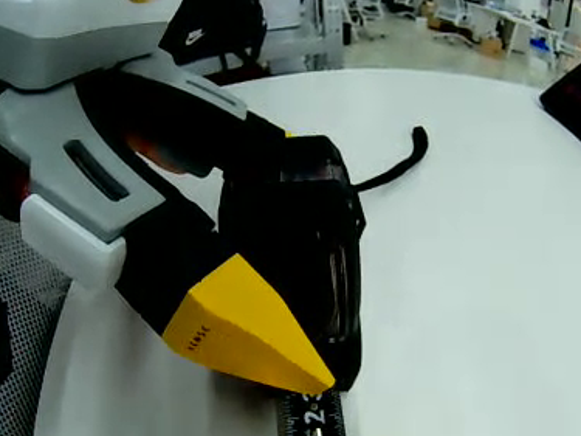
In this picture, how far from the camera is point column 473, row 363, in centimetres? Around 12.9 centimetres
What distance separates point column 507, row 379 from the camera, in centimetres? Around 11.9 centimetres
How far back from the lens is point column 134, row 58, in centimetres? Around 13.0 centimetres
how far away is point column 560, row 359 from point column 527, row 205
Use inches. Around 5.0 inches
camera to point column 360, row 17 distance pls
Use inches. Around 137.6 inches
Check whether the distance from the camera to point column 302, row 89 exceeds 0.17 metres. Yep
